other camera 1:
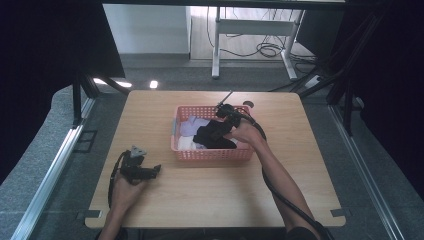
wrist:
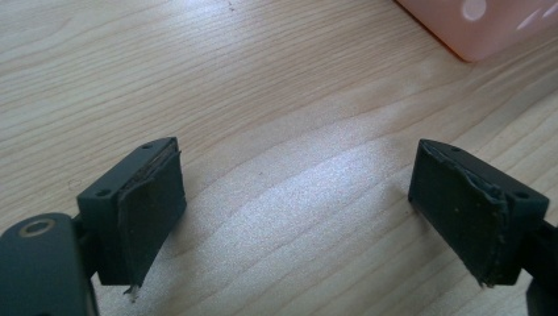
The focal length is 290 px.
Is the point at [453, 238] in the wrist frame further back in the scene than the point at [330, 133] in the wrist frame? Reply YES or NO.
NO
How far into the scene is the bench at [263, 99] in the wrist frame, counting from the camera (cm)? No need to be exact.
13 cm
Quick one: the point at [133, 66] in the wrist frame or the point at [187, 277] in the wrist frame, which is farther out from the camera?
the point at [133, 66] in the wrist frame
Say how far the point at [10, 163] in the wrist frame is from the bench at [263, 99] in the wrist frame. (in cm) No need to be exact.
10 cm
